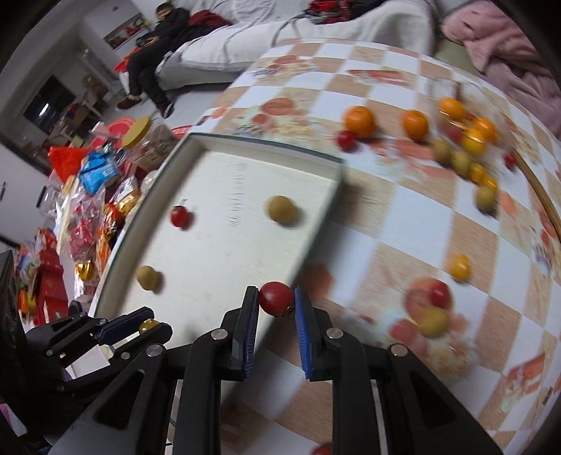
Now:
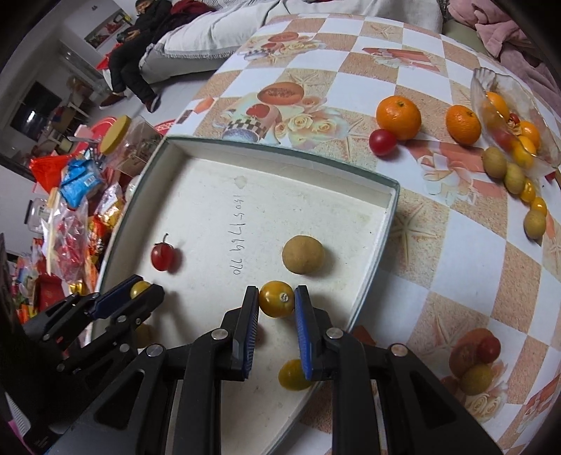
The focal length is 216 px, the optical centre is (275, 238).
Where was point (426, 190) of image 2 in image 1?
[376, 171]
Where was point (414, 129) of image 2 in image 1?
[369, 129]
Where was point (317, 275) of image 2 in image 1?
[291, 226]
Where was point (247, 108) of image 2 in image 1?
[252, 116]
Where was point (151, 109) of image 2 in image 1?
[164, 115]
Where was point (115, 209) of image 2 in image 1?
[130, 198]
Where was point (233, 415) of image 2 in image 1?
hidden
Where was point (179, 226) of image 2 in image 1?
[193, 199]
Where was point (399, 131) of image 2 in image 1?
[358, 131]
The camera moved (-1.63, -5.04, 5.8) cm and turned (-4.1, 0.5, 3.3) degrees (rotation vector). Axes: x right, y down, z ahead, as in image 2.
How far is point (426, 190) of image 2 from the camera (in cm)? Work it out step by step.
Match in image 1: (376, 171)
Lens distortion: too large to triangulate
Estimated depth ~ 13.0 cm
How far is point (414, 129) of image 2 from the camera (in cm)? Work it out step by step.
Match in image 1: (369, 129)
Lens distortion: too large to triangulate
Estimated depth ~ 12.3 cm
